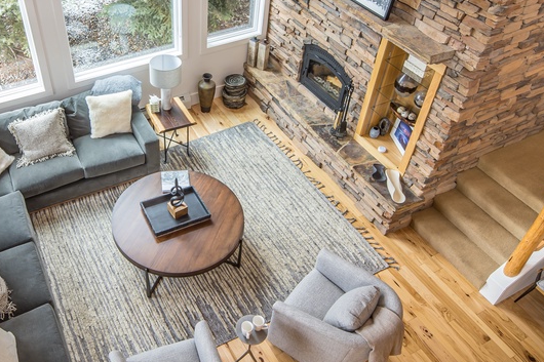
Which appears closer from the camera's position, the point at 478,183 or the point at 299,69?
the point at 478,183

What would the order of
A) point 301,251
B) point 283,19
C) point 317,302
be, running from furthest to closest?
point 283,19
point 301,251
point 317,302

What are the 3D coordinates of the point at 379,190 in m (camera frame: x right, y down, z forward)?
(0.96, 0.08, 4.88)

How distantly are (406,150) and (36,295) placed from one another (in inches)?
133

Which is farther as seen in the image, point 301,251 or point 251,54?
point 251,54

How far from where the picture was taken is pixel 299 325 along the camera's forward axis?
343cm

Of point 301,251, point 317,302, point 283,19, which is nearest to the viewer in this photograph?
point 317,302

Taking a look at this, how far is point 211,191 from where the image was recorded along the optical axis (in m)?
4.42

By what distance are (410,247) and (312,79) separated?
2.06 m

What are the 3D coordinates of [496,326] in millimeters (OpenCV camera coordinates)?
(1705, 1124, 4337)

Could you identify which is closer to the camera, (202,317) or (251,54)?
(202,317)

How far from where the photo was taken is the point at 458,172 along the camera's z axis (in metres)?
4.91

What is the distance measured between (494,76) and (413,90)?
91 cm

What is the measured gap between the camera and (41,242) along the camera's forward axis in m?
4.36

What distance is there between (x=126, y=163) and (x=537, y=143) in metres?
3.83

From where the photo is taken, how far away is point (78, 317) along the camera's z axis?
12.8 ft

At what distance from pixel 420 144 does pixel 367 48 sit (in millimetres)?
980

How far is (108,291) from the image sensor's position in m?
4.10

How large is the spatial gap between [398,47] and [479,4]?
0.89 m

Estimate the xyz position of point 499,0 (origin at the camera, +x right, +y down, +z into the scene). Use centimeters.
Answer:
(149, -122, 358)

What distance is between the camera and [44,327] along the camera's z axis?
11.1 feet

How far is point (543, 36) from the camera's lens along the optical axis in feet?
13.5

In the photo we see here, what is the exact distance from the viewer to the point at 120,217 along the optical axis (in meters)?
4.11
